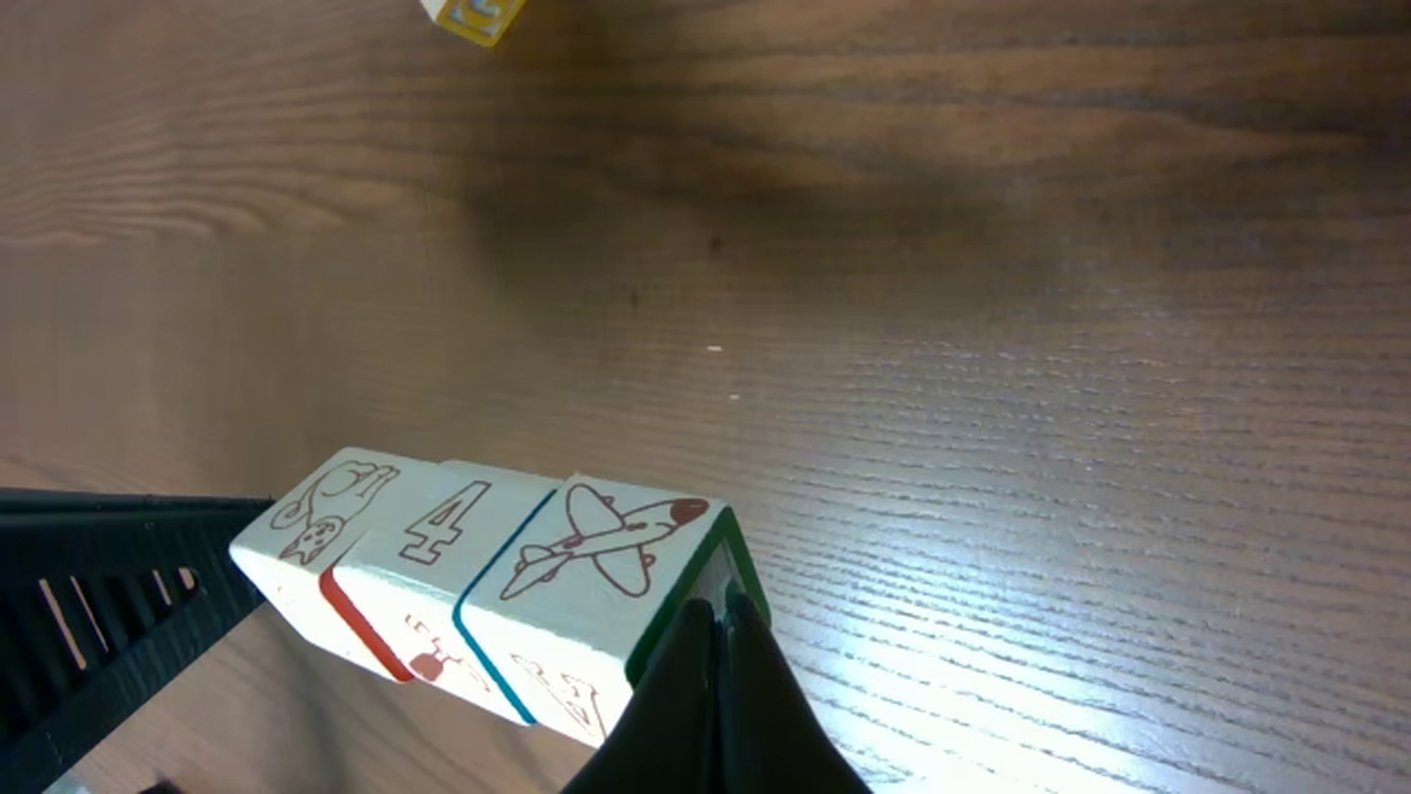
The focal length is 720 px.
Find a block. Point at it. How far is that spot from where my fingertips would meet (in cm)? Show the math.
Where the fingertips would meet: at (697, 656), depth ≈ 9.5 cm
Block: at (625, 550), depth ≈ 9.9 cm
Ahead = object depth − fingertip depth = 9.9 − 9.5 = 0.4 cm
Right of the fingertips ≈ -1.0 cm
Down from the fingertips ≈ -1.3 cm
Distance = √(ahead² + right² + down²) = √(0.4² + (-1.0)² + (-1.3)²) = 1.7 cm
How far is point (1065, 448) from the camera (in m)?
0.186
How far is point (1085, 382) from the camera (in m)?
0.183
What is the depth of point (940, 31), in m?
0.196
